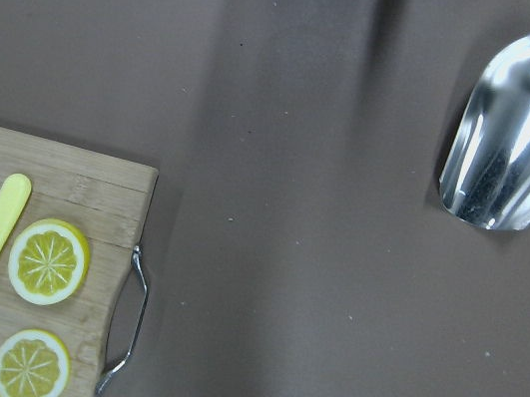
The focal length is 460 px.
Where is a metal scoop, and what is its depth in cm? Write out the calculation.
Pixel: (500, 177)
Edges: (499, 53), (499, 229)
Span in the image = 229 - 53 = 176 px
Actual span ≈ 12.8 cm
Depth = focal length × actual span / span in the image = 460 × 12.8 / 176 = 33.5 cm
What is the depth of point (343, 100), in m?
0.371
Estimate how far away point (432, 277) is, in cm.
35.3
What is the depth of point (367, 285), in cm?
35.5
